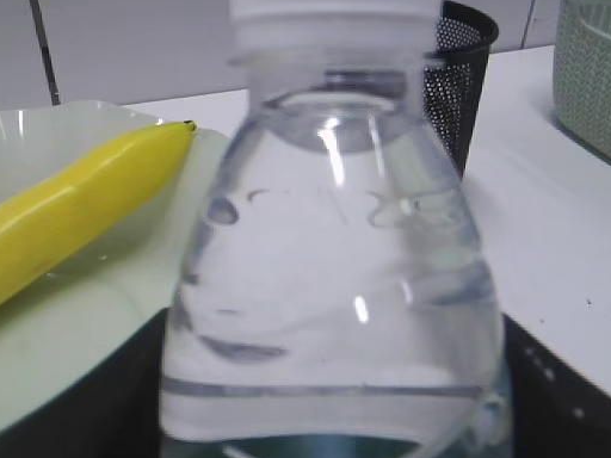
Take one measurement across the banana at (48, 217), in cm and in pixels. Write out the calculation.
Physical size ≈ 3.2 cm
Edge pixels: (28, 189), (74, 252)
Apparent size = √((74 − 28)² + (252 − 189)²) = 78 px
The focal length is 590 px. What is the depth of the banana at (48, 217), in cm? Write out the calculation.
Distance from the camera = focal length × physical size ÷ apparent size = 590 × 3.2 ÷ 78 = 24.2 cm
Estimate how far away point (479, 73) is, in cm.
26.0
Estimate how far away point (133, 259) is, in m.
0.27
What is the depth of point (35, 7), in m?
0.36
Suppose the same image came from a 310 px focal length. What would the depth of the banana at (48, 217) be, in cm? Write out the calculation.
Distance from the camera = focal length × physical size ÷ apparent size = 310 × 3.2 ÷ 78 = 12.7 cm
